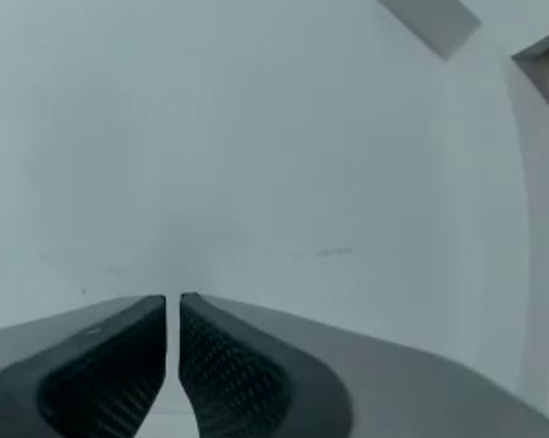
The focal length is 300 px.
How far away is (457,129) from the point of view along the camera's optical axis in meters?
0.73

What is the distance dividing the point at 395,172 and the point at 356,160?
4.03 inches

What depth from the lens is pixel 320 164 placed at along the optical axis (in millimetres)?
622

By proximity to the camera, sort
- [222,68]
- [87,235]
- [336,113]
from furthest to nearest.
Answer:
[336,113] > [222,68] > [87,235]

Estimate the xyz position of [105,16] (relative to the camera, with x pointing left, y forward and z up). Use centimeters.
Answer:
(35.1, 47.9, 43.9)

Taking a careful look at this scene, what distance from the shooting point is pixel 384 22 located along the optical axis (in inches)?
26.54

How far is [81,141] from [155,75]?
7.99 inches

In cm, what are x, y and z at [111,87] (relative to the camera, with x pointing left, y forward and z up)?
(31.9, 49.4, 25.9)

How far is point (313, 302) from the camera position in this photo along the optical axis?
0.62 meters

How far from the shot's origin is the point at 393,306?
681 millimetres

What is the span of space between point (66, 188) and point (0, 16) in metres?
0.49

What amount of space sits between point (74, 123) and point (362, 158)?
1.996 ft

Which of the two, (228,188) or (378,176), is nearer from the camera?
(228,188)

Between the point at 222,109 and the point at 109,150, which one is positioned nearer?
the point at 109,150

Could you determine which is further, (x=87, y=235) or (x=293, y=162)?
(x=293, y=162)

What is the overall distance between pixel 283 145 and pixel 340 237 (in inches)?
8.68

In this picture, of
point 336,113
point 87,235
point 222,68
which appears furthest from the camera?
point 336,113

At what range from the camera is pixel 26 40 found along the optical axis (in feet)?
1.40

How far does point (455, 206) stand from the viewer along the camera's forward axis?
727 mm

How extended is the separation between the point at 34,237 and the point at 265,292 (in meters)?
0.47

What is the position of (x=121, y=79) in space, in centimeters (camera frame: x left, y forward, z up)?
(30.0, 49.9, 27.7)

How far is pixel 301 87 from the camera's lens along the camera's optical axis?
608mm

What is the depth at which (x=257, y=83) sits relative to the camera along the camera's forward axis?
1.906 ft
